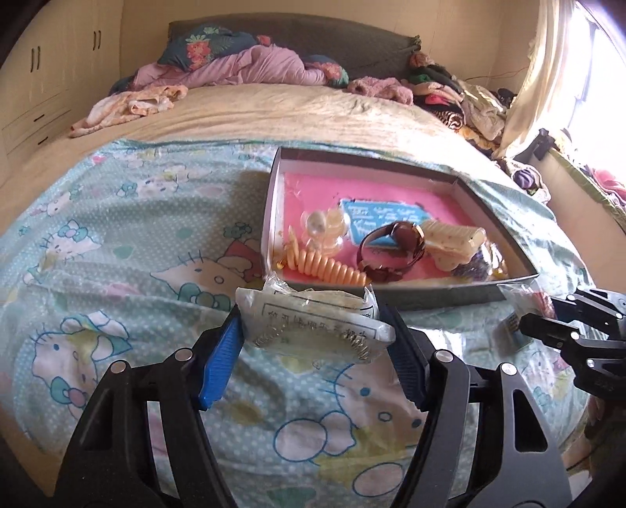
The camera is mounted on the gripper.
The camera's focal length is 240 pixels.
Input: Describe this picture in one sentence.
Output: A black gripper holds a small clear packet above a bed spread with a blue cartoon-cat sheet, where a shallow box holds a few small items, while a second gripper is visible at the right.
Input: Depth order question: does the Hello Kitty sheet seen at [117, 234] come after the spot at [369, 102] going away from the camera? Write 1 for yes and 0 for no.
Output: 0
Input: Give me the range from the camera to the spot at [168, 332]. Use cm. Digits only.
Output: 13.1
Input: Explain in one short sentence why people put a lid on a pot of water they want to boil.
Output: The lid traps heat and steam, so the water boils sooner.
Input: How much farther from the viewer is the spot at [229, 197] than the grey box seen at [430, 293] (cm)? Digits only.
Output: 9.5
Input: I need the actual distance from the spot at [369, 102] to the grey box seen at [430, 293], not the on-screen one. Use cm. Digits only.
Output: 109.5
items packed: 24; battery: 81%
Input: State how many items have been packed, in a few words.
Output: 24 items
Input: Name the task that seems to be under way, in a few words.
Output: Sorting small items into a box
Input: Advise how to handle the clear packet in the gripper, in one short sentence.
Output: Grip it gently by its sides so the plastic doesn't tear and spill what's inside.
